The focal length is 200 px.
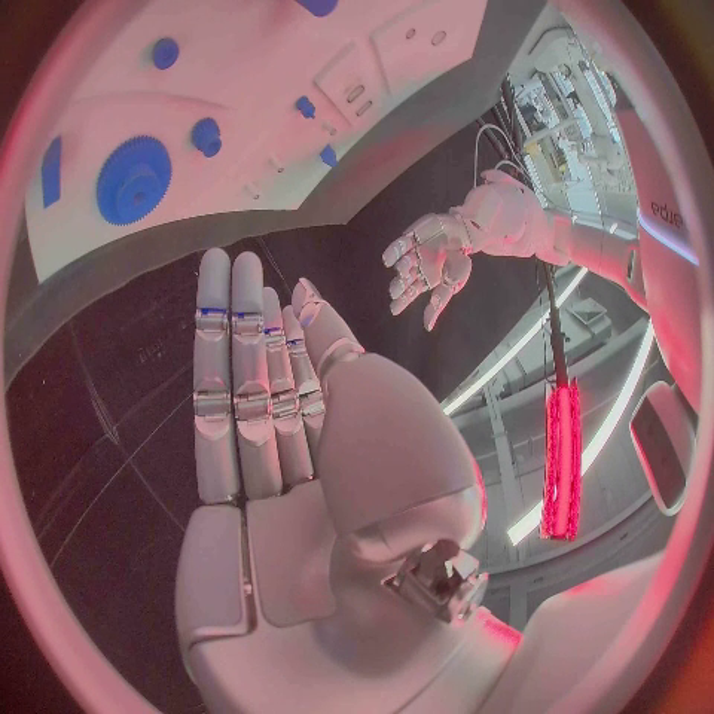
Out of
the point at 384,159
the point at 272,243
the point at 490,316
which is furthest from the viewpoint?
the point at 490,316

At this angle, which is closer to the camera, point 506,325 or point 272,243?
point 272,243

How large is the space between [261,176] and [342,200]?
1.149 ft

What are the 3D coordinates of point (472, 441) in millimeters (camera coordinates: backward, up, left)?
(-2503, -982, -1770)

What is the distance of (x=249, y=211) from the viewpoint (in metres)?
0.249

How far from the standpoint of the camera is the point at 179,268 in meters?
0.552

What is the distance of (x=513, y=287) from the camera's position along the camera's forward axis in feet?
3.556

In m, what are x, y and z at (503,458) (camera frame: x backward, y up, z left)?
(-1.855, -0.973, -1.819)

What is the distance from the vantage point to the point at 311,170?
0.267 m

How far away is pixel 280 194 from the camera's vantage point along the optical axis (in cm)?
26.9

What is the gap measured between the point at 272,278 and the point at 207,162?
0.830 m

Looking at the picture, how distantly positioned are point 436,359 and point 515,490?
1741 millimetres

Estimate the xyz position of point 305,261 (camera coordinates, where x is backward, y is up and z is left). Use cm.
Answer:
(-93.6, 38.0, 22.2)

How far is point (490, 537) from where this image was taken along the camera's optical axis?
1834 mm

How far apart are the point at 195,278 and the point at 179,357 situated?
0.252 metres

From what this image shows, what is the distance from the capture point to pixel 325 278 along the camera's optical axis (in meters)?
0.979

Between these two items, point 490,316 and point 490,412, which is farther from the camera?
point 490,412

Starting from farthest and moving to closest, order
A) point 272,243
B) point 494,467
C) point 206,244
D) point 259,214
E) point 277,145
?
point 494,467 → point 272,243 → point 259,214 → point 206,244 → point 277,145

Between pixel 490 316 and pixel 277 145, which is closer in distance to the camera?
pixel 277 145

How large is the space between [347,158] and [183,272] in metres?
0.671

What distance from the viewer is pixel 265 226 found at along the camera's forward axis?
33.1 cm

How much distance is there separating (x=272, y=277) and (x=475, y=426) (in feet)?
9.983

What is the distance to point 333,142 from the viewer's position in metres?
0.233
